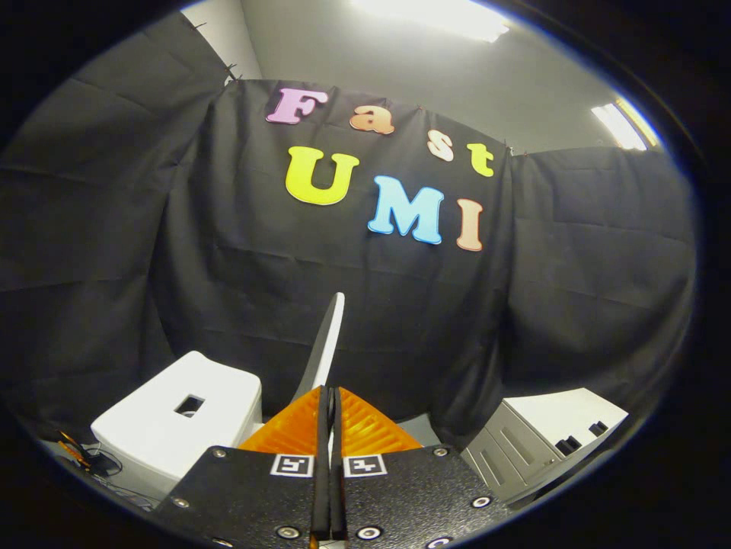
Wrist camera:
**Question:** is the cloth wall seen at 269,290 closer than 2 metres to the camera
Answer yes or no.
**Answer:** yes

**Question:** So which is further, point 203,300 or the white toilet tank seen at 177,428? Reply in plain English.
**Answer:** Of point 203,300 and the white toilet tank seen at 177,428, the camera is farther from point 203,300.

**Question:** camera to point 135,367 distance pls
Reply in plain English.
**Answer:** Point 135,367 has a depth from the camera of 0.566 metres.

